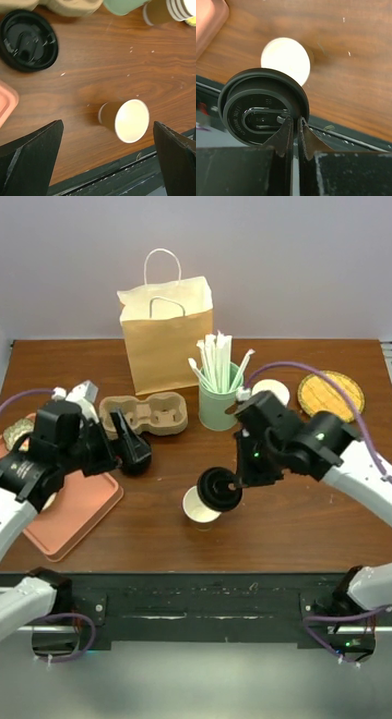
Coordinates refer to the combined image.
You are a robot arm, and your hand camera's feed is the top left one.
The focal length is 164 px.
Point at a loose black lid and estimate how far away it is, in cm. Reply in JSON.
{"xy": [25, 40], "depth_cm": 25.1}
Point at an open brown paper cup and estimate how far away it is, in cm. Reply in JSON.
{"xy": [124, 120], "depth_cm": 33.7}
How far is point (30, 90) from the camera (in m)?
0.304
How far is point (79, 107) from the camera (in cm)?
36.3
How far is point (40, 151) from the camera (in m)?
0.103
